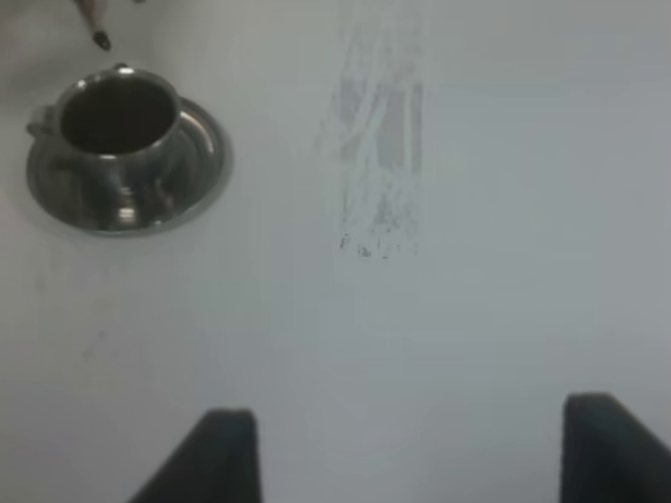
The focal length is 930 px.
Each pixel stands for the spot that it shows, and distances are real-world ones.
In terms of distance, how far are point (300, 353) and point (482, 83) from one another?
201mm

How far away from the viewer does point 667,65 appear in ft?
1.77

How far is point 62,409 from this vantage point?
404 mm

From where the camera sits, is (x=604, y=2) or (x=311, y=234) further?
(x=604, y=2)

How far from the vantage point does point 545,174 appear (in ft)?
1.60

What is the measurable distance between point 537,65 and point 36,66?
0.28 m

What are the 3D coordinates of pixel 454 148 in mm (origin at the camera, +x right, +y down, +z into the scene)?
(64, -55, 497)

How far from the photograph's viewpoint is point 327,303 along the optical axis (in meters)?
0.44

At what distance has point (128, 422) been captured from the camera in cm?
40.2

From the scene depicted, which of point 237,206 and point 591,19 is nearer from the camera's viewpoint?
point 237,206

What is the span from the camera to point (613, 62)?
0.54 metres

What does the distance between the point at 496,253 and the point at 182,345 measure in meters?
0.16

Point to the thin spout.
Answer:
(82, 2)

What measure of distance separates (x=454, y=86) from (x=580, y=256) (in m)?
0.13

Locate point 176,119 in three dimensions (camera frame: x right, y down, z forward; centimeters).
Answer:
(-7.6, -6.3, 44.9)

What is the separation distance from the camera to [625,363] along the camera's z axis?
424 millimetres

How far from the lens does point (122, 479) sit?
15.15 inches

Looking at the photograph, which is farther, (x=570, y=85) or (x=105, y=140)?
(x=570, y=85)
